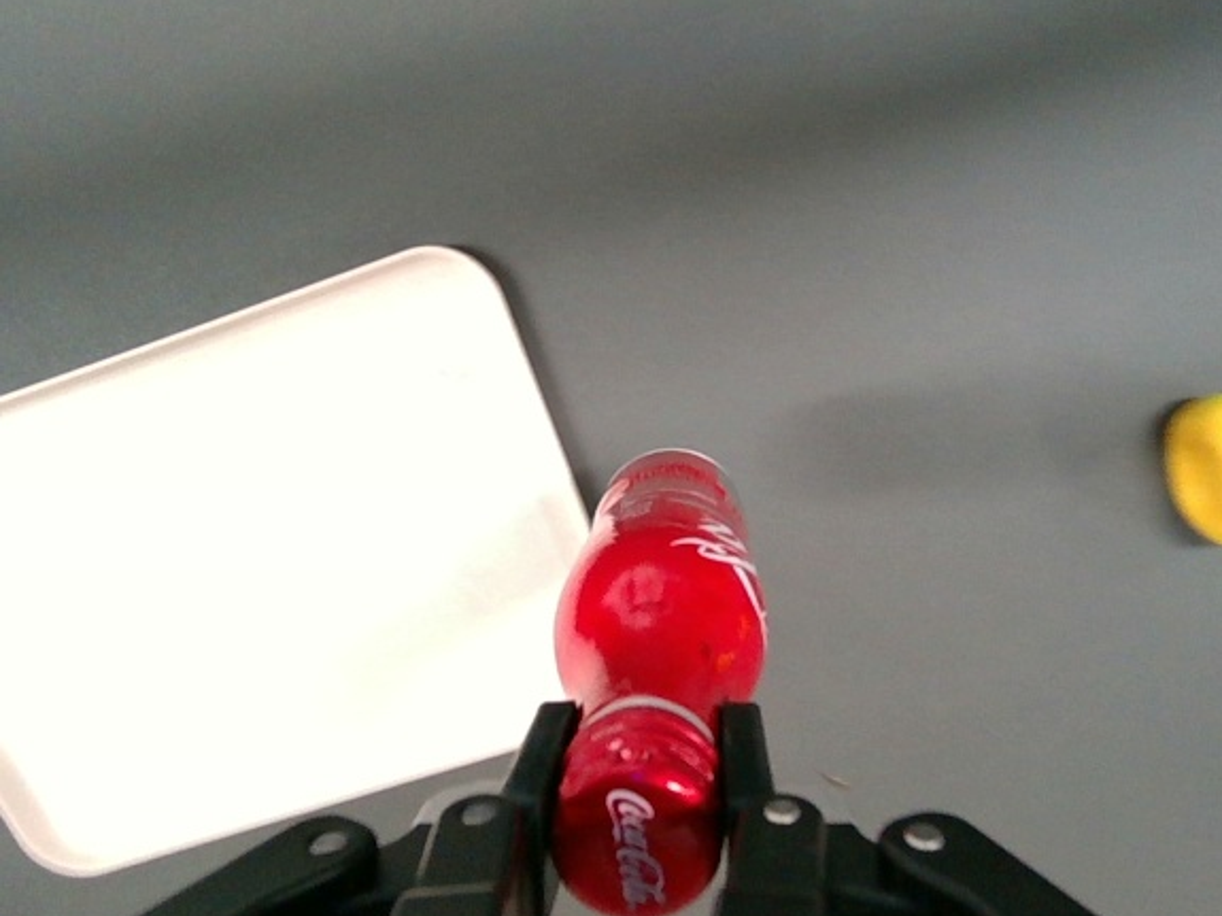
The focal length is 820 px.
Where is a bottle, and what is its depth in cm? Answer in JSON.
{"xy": [659, 636], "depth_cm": 15.6}
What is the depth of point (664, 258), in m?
0.39
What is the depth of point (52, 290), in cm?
39.2
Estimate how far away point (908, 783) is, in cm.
46.8
